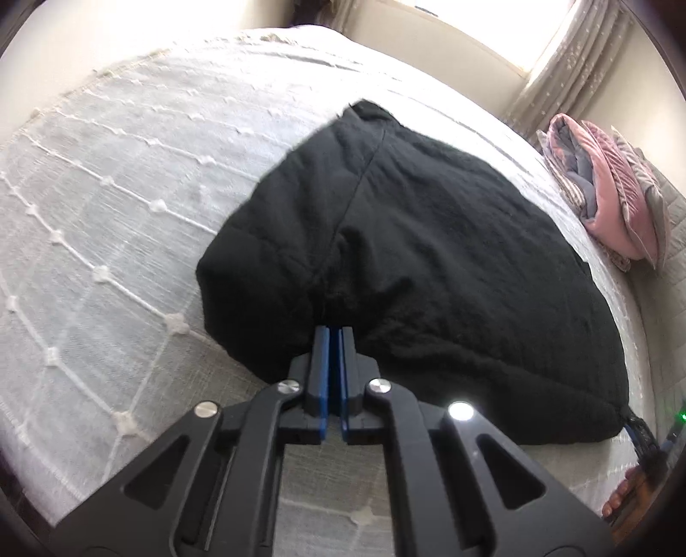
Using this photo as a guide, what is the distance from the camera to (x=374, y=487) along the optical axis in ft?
0.350

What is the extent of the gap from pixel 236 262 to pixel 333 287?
0.046 metres

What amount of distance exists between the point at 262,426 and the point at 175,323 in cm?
9.2

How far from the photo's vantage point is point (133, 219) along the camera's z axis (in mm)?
140

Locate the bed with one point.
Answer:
(107, 206)

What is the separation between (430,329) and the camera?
5.07 inches

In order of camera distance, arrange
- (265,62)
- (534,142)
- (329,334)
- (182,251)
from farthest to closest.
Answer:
(534,142)
(265,62)
(182,251)
(329,334)

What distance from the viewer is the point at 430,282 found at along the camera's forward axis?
145 millimetres

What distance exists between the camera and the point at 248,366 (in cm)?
11.7

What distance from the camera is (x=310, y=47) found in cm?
55.6

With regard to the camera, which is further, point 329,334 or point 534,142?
point 534,142

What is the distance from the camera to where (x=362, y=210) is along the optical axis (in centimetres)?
16.5

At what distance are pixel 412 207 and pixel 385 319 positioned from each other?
107 millimetres

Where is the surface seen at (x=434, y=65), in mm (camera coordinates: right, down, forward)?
(885, -1823, 1668)

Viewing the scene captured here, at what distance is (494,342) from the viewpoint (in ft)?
0.432

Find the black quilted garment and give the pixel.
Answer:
(429, 266)

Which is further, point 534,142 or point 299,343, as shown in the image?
point 534,142

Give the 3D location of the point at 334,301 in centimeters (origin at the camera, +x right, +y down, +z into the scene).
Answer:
(0.0, 1.4, 12.0)

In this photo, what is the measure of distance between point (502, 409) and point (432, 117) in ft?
1.781
